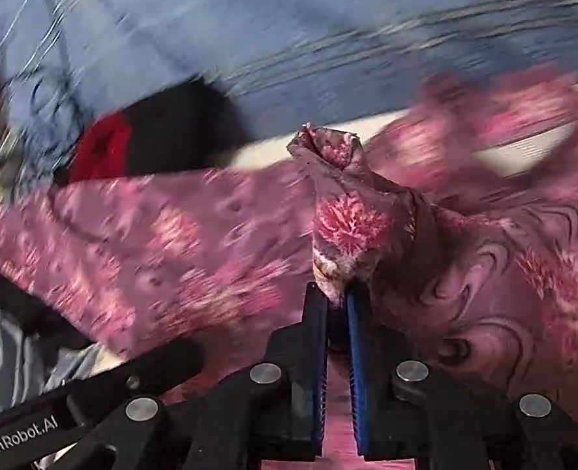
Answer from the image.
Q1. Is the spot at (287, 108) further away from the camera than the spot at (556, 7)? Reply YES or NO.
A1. YES.

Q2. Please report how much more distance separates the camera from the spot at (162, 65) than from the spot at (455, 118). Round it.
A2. 0.11m.

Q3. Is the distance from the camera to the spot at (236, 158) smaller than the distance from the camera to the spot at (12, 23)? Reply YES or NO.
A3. YES.

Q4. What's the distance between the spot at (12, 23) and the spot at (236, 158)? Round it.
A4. 0.39m.

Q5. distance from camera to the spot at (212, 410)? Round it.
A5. 0.07m.

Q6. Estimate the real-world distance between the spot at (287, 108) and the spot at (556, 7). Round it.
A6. 0.19m.

